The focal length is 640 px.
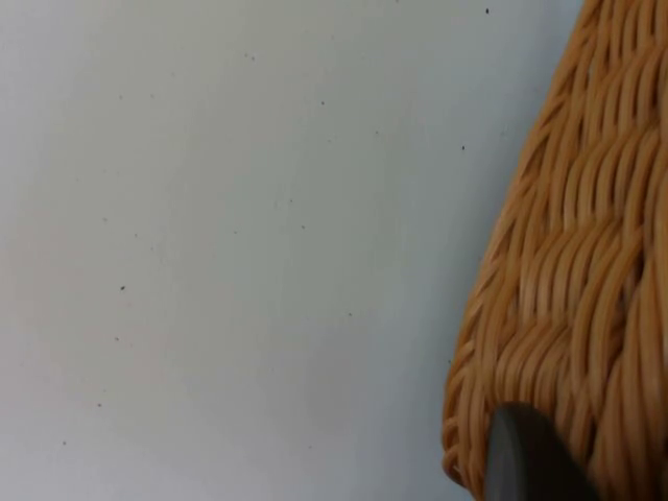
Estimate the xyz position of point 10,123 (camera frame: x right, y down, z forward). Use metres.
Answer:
(-0.087, -0.037, 0.172)

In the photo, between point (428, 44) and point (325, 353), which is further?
point (428, 44)

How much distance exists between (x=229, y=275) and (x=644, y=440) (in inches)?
5.30

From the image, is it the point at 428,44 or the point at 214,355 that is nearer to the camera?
the point at 214,355

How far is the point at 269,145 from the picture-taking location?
222 millimetres

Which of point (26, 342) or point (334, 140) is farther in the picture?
point (334, 140)

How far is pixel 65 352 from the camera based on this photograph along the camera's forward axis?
0.176 meters

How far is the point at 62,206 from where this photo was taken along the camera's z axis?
17.9cm

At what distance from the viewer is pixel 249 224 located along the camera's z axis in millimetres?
216

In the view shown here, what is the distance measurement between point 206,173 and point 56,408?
8.2 centimetres

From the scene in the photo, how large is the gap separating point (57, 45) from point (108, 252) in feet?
0.195

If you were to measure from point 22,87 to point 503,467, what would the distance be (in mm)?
155

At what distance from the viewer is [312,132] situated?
0.234m

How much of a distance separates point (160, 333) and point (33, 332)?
0.114 ft

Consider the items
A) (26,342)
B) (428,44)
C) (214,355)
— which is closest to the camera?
(26,342)

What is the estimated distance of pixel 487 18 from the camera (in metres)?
0.311

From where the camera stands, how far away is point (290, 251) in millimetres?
225

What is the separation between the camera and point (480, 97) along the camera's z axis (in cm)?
30.0

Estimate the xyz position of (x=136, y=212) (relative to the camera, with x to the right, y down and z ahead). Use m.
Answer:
(-0.060, -0.015, 0.191)

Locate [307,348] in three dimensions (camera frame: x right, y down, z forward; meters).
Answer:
(-0.011, 0.031, 0.227)

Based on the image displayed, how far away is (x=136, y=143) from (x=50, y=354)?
6.5 cm

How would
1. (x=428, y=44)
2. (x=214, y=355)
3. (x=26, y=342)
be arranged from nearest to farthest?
1. (x=26, y=342)
2. (x=214, y=355)
3. (x=428, y=44)

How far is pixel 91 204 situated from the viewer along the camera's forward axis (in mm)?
183
